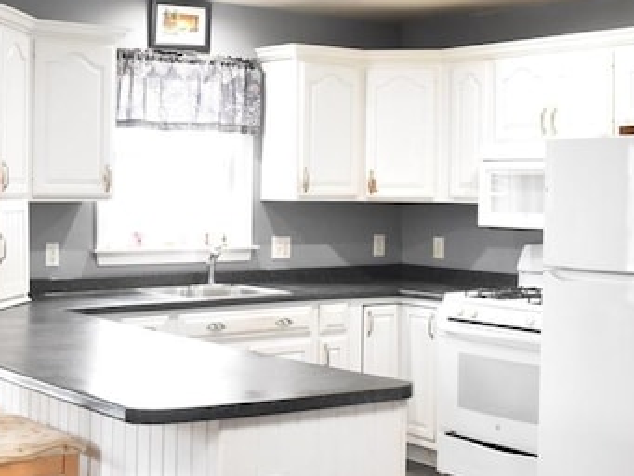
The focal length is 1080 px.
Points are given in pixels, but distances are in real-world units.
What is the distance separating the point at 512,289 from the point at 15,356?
10.5 ft

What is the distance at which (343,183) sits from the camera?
5.93 metres

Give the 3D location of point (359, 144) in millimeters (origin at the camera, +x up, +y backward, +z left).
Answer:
(517, -5985, -233)

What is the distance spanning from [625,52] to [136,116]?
93.0 inches

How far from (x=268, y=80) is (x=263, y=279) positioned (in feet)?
3.60

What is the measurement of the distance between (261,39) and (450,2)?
104 centimetres

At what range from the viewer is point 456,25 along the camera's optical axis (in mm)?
6338

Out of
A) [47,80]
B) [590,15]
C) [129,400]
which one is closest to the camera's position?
[129,400]

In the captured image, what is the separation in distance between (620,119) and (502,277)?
50.1 inches

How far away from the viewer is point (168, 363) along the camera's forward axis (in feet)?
10.2

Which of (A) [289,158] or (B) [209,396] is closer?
(B) [209,396]

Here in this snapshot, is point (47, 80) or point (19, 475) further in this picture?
point (47, 80)

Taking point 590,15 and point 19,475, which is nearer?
point 19,475

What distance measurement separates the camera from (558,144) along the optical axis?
459cm

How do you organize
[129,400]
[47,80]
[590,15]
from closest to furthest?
1. [129,400]
2. [47,80]
3. [590,15]

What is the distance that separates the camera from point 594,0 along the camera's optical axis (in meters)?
5.65

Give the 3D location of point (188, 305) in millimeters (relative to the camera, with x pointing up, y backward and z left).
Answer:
(-312, -4965, 589)

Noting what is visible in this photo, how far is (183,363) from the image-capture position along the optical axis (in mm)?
3124

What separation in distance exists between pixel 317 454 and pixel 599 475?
6.97 ft

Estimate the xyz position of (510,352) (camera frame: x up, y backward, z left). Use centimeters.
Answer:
(-52, -506, -87)

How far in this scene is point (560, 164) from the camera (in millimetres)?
4589

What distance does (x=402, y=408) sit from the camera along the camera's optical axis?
288 cm

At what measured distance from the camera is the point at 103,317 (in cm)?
472
